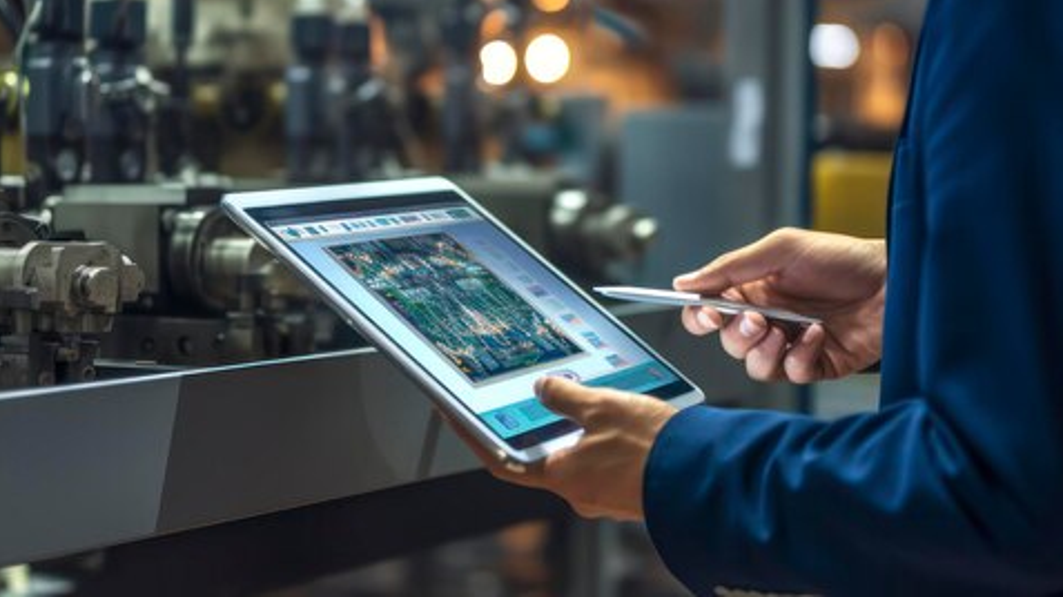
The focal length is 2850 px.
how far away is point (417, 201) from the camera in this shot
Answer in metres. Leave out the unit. 1.64
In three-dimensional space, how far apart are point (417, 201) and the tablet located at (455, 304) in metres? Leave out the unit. 0.13
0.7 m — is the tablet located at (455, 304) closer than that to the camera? no
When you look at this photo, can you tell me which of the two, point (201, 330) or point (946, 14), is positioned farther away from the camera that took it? point (201, 330)
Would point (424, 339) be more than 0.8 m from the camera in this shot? yes
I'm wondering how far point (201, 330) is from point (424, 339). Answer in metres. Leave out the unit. 0.37
